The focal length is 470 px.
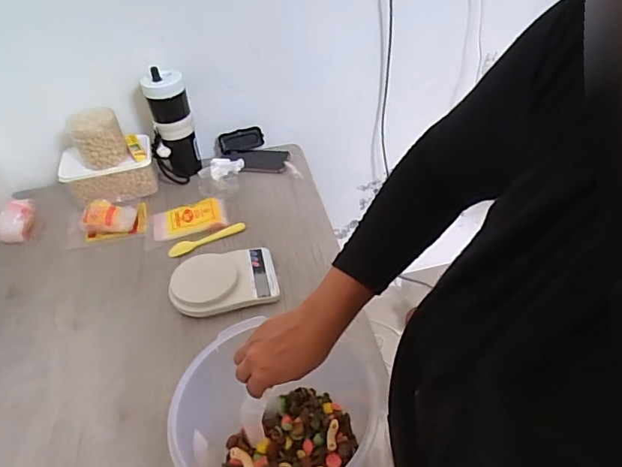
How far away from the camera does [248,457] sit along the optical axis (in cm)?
60.2

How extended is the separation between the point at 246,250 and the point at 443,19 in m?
0.80

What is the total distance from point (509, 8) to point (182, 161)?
0.89 m

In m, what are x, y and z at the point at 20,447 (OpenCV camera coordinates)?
(-0.392, 0.289, 0.647)

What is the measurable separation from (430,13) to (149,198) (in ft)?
2.72

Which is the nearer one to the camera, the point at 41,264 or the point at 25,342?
the point at 25,342

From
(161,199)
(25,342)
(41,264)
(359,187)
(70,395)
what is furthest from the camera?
(359,187)

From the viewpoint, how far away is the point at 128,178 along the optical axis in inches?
39.83

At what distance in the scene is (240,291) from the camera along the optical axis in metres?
0.82

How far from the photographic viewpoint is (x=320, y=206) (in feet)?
3.33

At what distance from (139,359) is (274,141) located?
2.555ft

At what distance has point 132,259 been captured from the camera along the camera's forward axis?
917 mm

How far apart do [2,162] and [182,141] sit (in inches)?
16.05

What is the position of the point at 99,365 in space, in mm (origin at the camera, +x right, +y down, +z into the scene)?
(-326, 203, 735)

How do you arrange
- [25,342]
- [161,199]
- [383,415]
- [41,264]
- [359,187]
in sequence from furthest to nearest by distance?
[359,187]
[161,199]
[41,264]
[25,342]
[383,415]

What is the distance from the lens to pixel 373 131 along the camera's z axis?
4.456ft

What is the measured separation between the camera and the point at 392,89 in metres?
1.32

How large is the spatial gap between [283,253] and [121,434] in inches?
15.89

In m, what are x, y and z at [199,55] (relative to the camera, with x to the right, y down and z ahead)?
(-0.248, -0.396, 1.058)

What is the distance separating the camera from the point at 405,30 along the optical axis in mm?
1205

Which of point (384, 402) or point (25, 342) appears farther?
point (25, 342)

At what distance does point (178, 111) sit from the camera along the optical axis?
1.02 metres

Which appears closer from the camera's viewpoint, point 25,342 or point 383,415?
point 383,415
